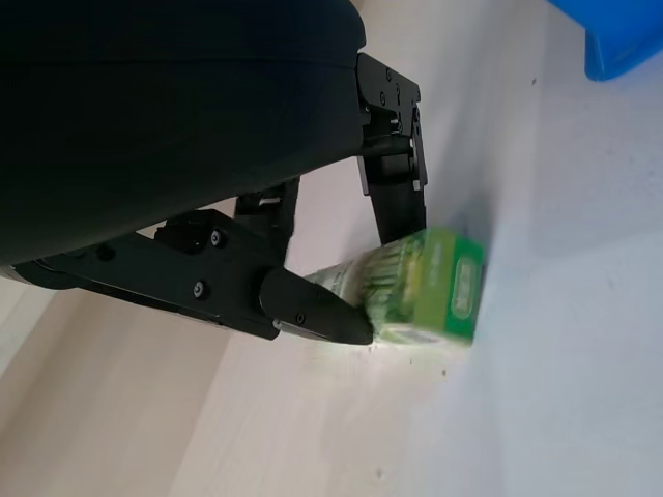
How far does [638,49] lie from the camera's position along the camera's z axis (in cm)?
13.0

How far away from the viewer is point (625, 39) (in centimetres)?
13.2

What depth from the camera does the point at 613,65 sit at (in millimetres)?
138

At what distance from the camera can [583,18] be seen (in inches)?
5.21

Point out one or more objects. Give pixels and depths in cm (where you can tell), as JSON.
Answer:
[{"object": "green box", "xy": [425, 290]}, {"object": "blue tray", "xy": [622, 36], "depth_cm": 13.2}]
